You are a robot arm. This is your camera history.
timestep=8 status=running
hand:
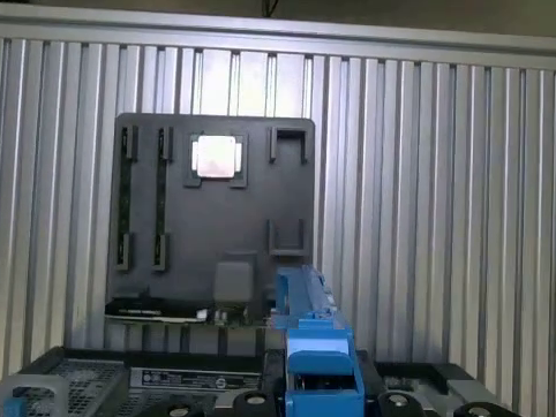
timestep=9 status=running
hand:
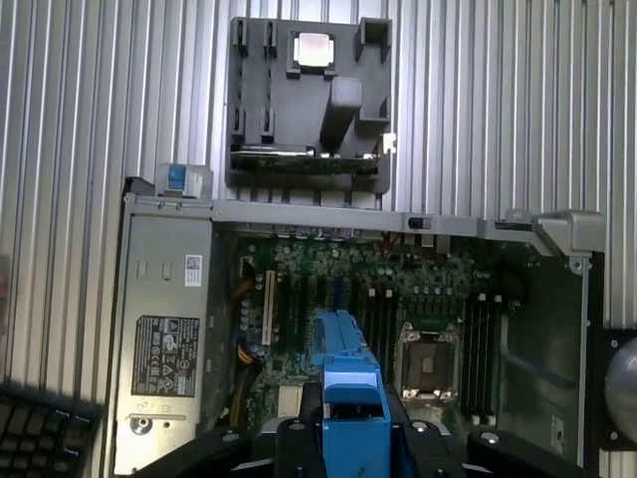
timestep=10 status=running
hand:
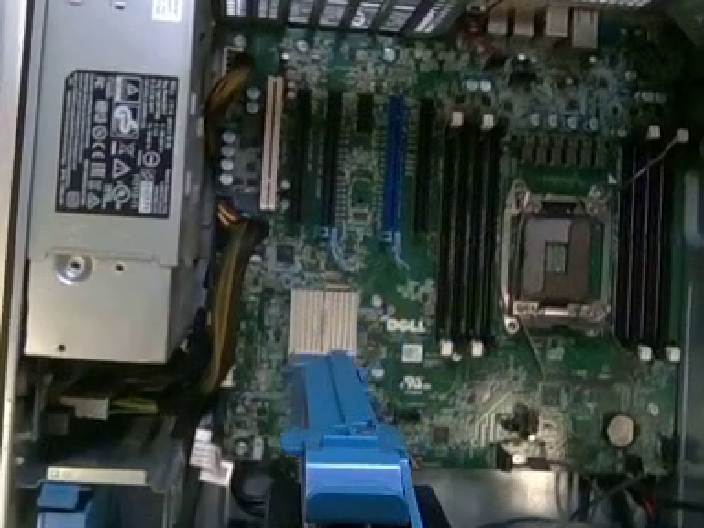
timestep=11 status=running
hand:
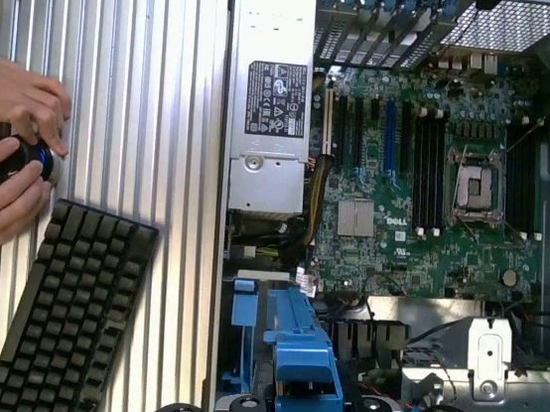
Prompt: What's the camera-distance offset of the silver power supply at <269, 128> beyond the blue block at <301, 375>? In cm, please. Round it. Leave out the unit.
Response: 22

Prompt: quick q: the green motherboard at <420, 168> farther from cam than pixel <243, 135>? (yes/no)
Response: Yes.

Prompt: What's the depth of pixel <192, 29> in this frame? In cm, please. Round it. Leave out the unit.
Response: 50

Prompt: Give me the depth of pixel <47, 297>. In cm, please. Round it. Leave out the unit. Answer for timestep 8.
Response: 47

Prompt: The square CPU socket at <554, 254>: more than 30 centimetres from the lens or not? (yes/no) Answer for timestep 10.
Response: Yes.

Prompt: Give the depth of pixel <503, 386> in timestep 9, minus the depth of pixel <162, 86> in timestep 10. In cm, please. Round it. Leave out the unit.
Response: 16

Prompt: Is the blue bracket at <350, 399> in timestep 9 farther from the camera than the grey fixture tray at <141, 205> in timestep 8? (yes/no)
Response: No.

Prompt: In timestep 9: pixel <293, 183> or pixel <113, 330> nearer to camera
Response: pixel <113, 330>

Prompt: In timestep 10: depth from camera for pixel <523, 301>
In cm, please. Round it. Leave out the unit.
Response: 50

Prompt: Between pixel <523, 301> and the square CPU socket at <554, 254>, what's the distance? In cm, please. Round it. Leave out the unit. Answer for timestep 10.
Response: 4

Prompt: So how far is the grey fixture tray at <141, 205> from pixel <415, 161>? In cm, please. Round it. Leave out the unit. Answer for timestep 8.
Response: 30

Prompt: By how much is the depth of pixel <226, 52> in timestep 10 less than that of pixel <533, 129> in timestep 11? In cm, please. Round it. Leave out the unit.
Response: 7

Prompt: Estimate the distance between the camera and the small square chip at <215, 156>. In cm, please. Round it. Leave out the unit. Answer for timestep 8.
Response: 46

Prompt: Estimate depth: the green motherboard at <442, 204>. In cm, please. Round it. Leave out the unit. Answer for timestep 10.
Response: 49

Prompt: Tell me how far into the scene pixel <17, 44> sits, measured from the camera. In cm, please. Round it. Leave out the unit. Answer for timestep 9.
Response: 48

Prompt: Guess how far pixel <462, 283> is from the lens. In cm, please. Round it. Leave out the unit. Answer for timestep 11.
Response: 49

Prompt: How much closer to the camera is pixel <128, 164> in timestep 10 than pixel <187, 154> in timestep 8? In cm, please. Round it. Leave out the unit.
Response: 15

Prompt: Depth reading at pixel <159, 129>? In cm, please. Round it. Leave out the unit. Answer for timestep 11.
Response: 49

